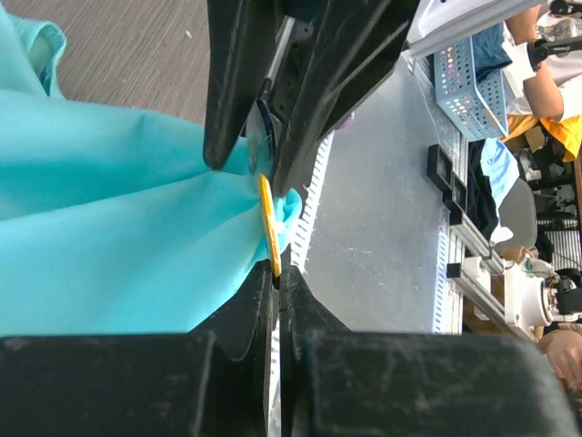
How much farther from the viewer is the point at (481, 88) than the point at (319, 116), in centimeters? Answer in a sentence.
Depth-wise, the point at (481, 88) exceeds the point at (319, 116) by 83.2 cm.

How much farther from the viewer is the point at (170, 208) than the point at (261, 305), in centimeters? Answer in a sentence.
Depth-wise, the point at (170, 208) exceeds the point at (261, 305) by 12.1 cm.

How much farther from the viewer is the point at (566, 154) than the point at (443, 301), in centimeters? Answer in a sentence.
Depth-wise, the point at (566, 154) exceeds the point at (443, 301) by 110.4 cm.

Can you measure the point at (443, 301) to the point at (388, 153), in centimeters? Answer in a sentence.
Measured point to point, the point at (443, 301) and the point at (388, 153) are 29.2 cm apart.

is the camera less than 100 cm away from the point at (388, 153)
Yes or no?
yes

How far is the point at (566, 154) from the point at (481, 88), in centimeters? Answer in a sentence.
Between the point at (566, 154) and the point at (481, 88), the distance is 118.0 cm.

what's the real distance the point at (319, 116) to the point at (261, 305)
In centimeters, please. Answer in a sentence.
The straight-line distance between the point at (319, 116) and the point at (261, 305) is 7.1 cm.

